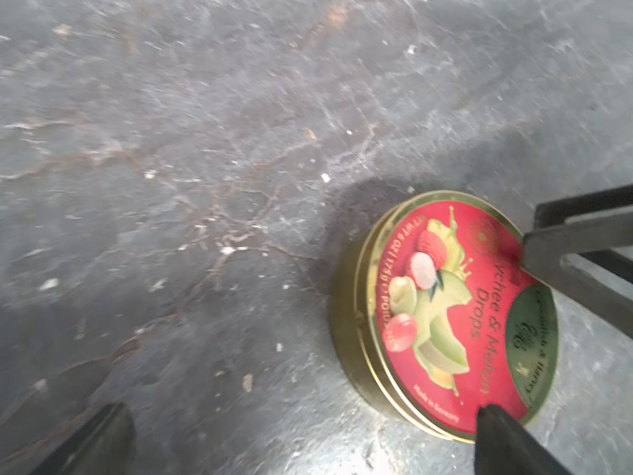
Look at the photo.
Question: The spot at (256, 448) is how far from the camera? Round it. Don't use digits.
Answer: Six inches.

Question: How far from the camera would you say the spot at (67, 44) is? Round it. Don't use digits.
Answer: Seven inches.

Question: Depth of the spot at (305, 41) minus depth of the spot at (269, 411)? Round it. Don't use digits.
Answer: Two inches.

